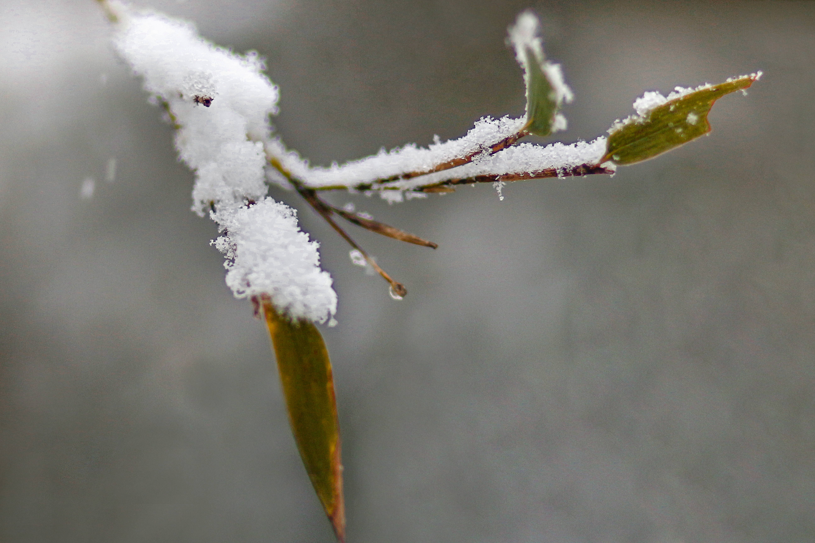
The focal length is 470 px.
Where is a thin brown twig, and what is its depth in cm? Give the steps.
Position in the image: (434, 168)
Edges: (317, 190), (527, 134)
Apparent size = √((527 - 317)² + (190 - 134)²) = 217 px
Physical size ≈ 3.6 cm
Distance = focal length × physical size / apparent size = 470 × 3.6 / 217 = 7.8 cm
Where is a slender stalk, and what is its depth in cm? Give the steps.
Position in the image: (336, 228)
Edges: (270, 156), (403, 296)
Apparent size = √((403 - 270)² + (296 - 156)²) = 193 px
Physical size ≈ 3.6 cm
Distance = focal length × physical size / apparent size = 470 × 3.6 / 193 = 8.8 cm
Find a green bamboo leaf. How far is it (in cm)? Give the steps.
Position in the image: (668, 124)
Edges: (598, 163), (760, 73)
Apparent size = √((760 - 598)² + (163 - 73)²) = 185 px
Physical size ≈ 2.8 cm
Distance = focal length × physical size / apparent size = 470 × 2.8 / 185 = 7.1 cm
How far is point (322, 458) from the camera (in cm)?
6.8
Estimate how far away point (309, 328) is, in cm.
7.1
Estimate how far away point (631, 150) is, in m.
0.073
